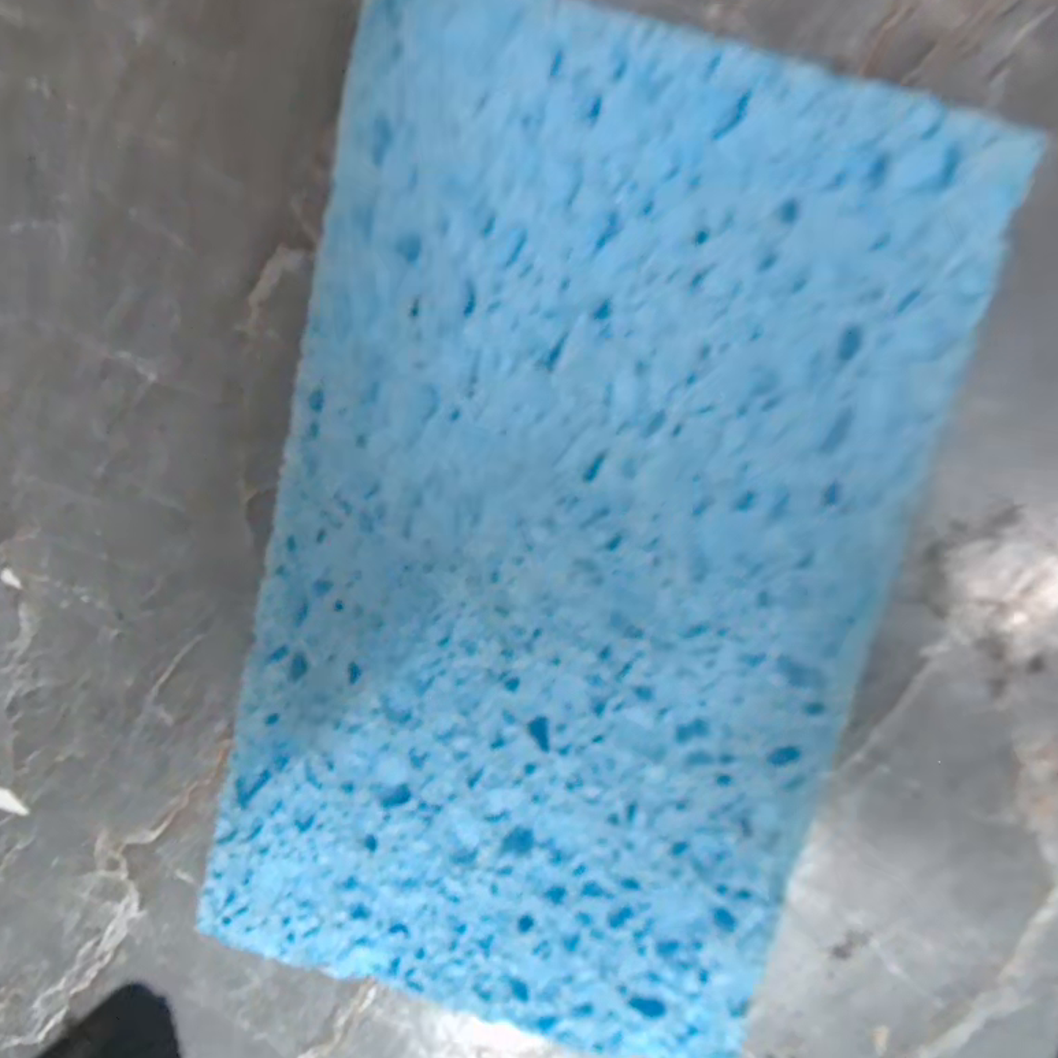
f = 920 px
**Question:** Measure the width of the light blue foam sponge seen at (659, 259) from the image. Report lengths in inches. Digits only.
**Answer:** 2.9

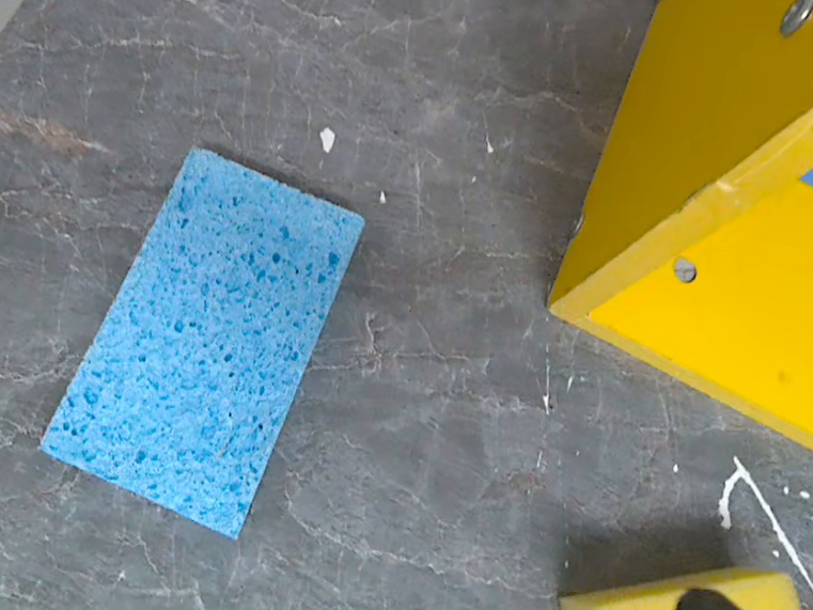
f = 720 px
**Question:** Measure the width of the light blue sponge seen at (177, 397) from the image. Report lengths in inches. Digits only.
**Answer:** 2.9

